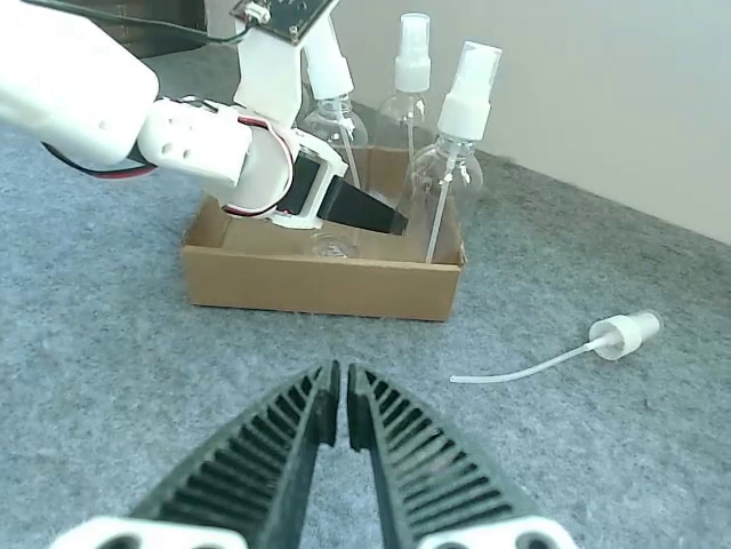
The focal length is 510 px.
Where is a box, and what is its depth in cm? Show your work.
Position in the image: (244, 263)
Edges: (183, 248), (454, 299)
Apparent span = √((454 - 183)² + (299 - 248)²) = 276 px
Physical span ≈ 15.0 cm
Distance from the camera = focal length × physical span / apparent span = 510 × 15.0 / 276 = 27.7 cm
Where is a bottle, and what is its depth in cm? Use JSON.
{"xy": [446, 183], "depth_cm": 26.6}
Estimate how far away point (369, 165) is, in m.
0.368
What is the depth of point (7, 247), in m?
0.328
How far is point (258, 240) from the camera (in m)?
0.352
